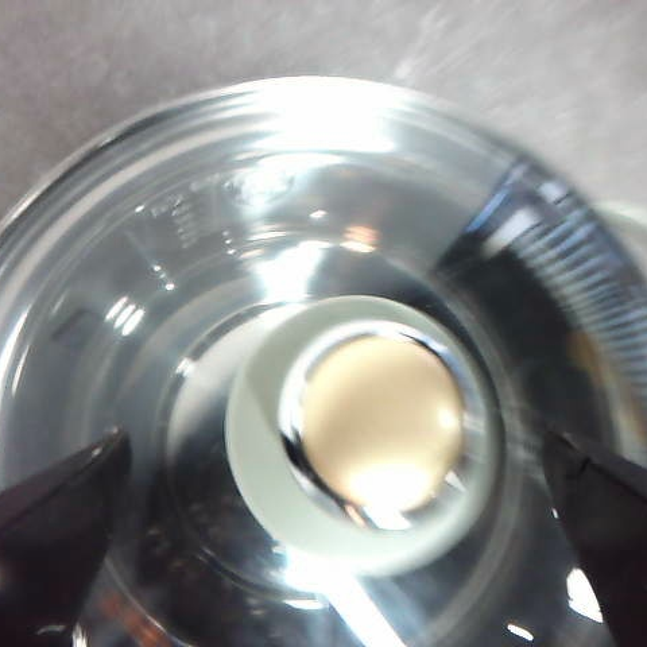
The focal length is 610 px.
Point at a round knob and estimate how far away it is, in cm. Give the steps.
Position in the image: (380, 432)
Opposite edges: (378, 509), (386, 337)
Size in pixels = √((386 - 378)² + (509 - 337)²) = 172 px
True size ≈ 4.0 cm
Depth = focal length · true size / size in pixels = 610 · 4.0 / 172 = 14.2 cm
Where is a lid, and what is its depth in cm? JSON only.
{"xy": [333, 302], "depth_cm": 16.7}
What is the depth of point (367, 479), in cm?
13.9
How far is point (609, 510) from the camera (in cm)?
10.6
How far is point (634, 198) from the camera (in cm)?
39.6
